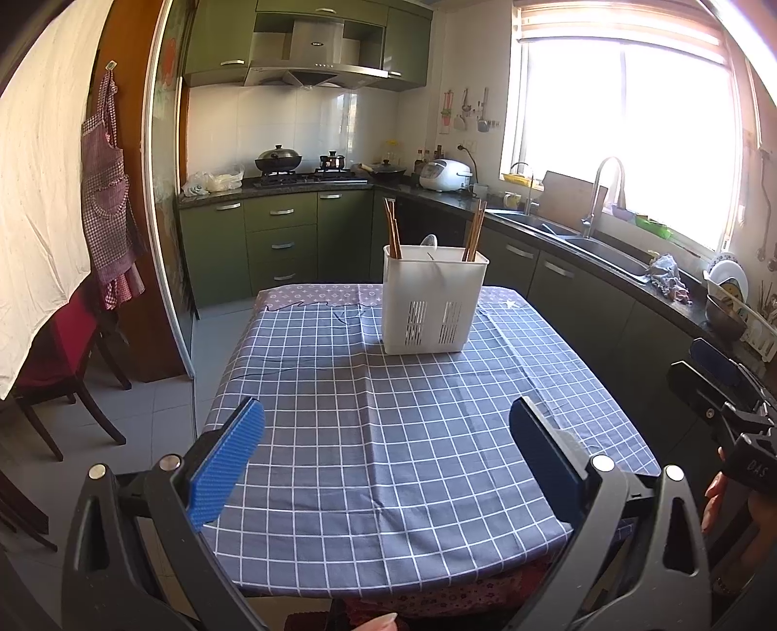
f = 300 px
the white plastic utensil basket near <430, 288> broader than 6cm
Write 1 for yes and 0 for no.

1

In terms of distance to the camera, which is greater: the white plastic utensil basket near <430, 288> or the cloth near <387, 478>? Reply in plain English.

Between the white plastic utensil basket near <430, 288> and the cloth near <387, 478>, the one lying at greater depth is the white plastic utensil basket.

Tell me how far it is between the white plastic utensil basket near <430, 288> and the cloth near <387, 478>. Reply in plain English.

Going straight from the white plastic utensil basket near <430, 288> to the cloth near <387, 478> covers 249mm.

